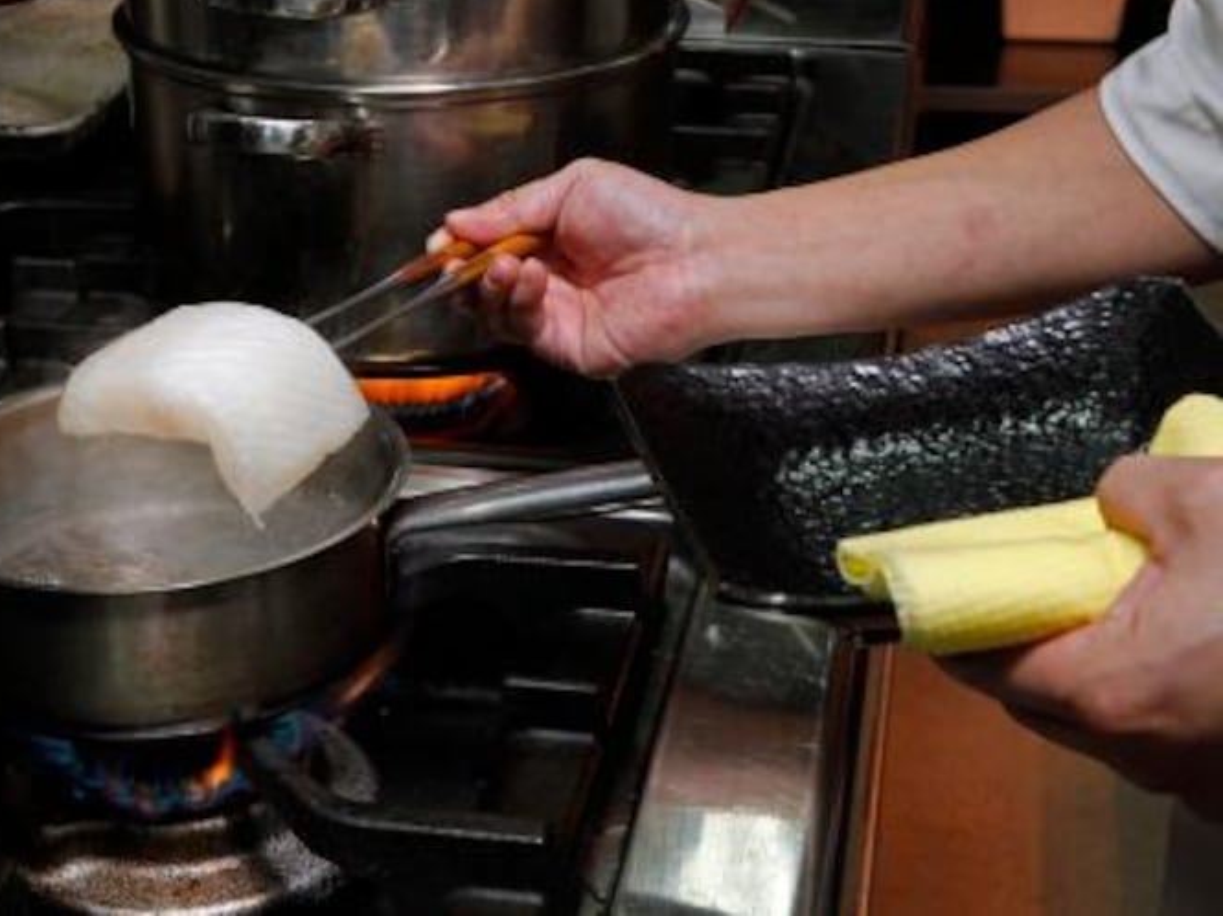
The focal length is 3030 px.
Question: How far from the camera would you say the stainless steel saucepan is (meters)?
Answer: 1.23 m

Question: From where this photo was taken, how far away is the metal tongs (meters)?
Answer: 1.34 m

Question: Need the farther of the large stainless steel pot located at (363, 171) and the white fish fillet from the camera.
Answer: the large stainless steel pot

